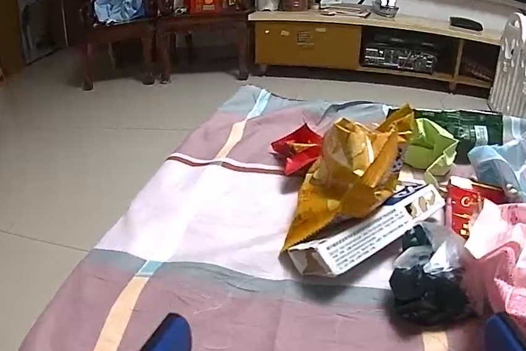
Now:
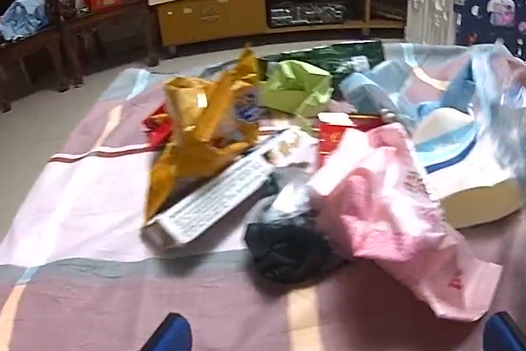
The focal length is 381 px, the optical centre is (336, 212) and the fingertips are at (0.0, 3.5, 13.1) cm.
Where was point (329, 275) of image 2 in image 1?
[456, 324]
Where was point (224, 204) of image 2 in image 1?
[372, 245]
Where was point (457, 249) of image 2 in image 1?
out of view
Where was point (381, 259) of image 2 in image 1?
[525, 318]
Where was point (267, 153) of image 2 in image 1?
[409, 205]
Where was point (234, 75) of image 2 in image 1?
[396, 130]
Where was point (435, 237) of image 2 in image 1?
out of view
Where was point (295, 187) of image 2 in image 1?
[448, 245]
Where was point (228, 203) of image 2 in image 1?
[375, 245]
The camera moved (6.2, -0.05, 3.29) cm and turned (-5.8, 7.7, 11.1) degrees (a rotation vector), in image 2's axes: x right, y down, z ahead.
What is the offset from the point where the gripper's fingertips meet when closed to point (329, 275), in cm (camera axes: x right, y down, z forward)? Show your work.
Same point in image 1: (456, 324)
Lens distortion: too large to triangulate
Depth ≈ 21.9 cm
Right of the camera = (x − centre x) × depth ÷ focal length = (329 − 336) × 21.9 ÷ 381 = -0.4 cm
Down from the camera = (y − centre y) × depth ÷ focal length = (275 − 212) × 21.9 ÷ 381 = 3.6 cm
From the fingertips = (right, down, depth) − fingertips = (-0.4, 3.6, 21.9) − (0.0, 3.5, 13.1) = (-0.4, 0.1, 8.8) cm
Would closing now pinch that exact spot? no
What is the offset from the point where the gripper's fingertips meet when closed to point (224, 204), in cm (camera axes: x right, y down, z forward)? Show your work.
Same point in image 1: (372, 245)
Lens distortion: small
With the camera's turn undone = (372, 245) rotated by (5.8, -7.7, -11.1) degrees = (323, 204)
Parallax in x = 323 − 224 = 99 px
Pixels from centre = 323 − 336 = -13 px
Depth = (focal length × move right − pixels from centre × move ahead) ÷ parallax = (381 × 6.2 − (-13) × 3.29) ÷ 99 = (2362.2 − (-42.77)) ÷ 99 = 2404.97 ÷ 99 = 24.3 cm
Right of the camera ≈ -7.3 cm
Down from the camera ≈ -0.5 cm
From the fingertips = (right, down, depth) − fingertips = (-7.3, -0.5, 24.3) − (0.0, 3.5, 13.1) = (-7.3, -4.0, 11.2) cm
Would closing now pinch that exact spot? no
